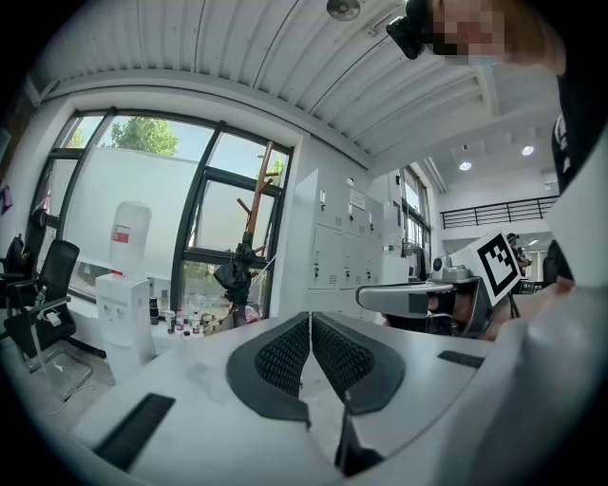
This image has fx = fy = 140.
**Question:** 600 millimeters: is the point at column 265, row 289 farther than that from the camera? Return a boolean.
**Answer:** true

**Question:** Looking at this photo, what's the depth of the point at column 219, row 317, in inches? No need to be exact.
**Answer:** 46 inches

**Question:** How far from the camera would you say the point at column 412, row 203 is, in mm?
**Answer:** 4030 millimeters

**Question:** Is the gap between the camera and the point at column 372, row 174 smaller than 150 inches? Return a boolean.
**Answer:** true

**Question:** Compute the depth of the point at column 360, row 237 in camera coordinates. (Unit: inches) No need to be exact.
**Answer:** 48 inches

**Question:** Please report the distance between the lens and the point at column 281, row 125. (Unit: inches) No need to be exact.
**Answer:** 53 inches

